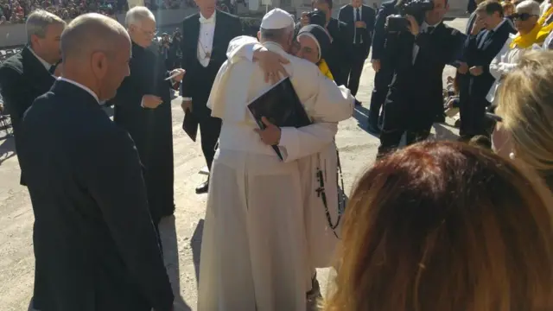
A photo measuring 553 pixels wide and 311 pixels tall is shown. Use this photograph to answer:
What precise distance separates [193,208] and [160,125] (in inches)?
39.3

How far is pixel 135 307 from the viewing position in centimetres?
216

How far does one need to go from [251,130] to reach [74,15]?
21.8m

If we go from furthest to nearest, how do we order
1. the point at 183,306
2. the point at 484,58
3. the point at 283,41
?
the point at 484,58
the point at 183,306
the point at 283,41

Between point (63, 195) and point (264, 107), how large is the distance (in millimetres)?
1152

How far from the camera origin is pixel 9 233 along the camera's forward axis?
434 cm

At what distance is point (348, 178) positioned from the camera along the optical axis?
536cm

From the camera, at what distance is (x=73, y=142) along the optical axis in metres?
1.80

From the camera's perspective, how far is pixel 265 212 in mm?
2779

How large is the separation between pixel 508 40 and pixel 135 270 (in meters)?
4.86

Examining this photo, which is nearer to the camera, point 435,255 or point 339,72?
point 435,255

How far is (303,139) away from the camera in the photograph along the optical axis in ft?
8.70

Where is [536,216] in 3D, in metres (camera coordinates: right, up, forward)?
(0.48, -0.11, 0.88)

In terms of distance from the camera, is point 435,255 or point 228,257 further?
point 228,257

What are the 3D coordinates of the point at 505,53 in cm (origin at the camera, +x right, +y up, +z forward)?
(240, 107, 496)

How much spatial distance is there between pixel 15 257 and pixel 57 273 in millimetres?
2360

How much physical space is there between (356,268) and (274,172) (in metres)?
1.80

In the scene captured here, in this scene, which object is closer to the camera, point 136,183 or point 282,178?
point 136,183

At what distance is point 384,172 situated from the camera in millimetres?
932

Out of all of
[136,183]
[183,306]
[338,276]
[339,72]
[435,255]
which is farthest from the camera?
[339,72]

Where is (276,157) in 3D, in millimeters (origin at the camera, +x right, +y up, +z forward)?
(-2, -12, 2715)

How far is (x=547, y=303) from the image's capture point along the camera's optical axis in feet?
2.91

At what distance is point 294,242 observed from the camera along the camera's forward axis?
111 inches
